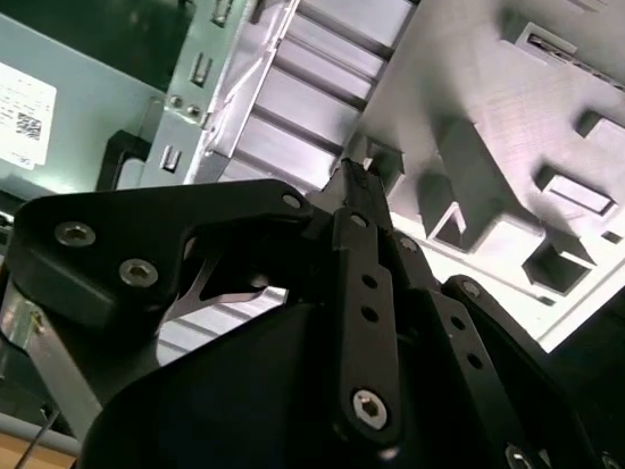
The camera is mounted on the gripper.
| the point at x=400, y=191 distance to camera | 0.352 m. |
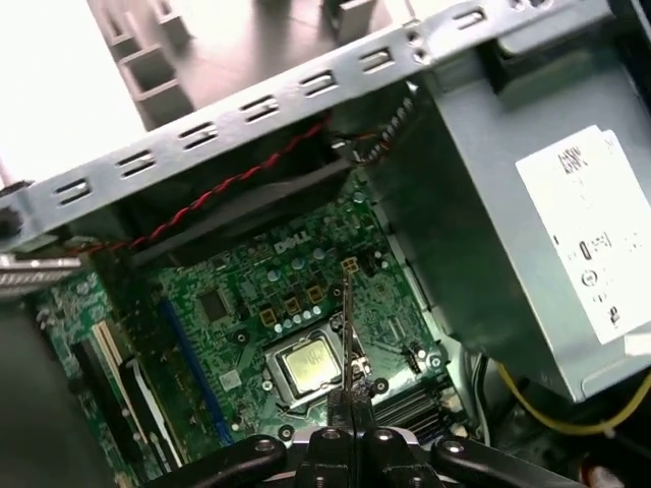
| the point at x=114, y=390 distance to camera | 0.272 m. |
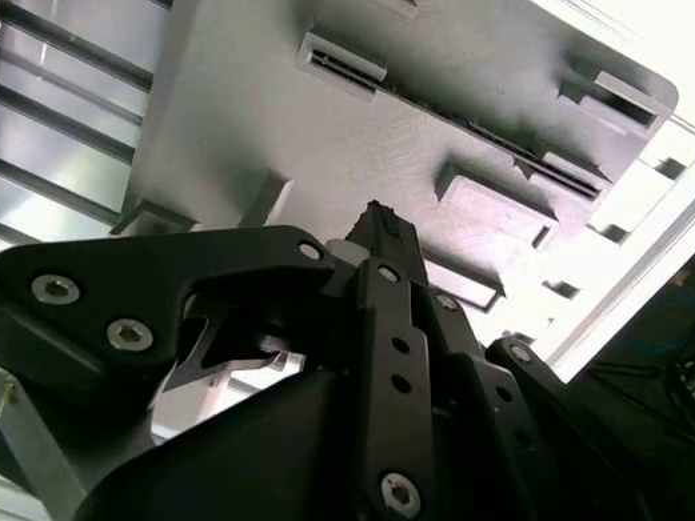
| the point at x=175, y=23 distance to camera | 0.232 m. |
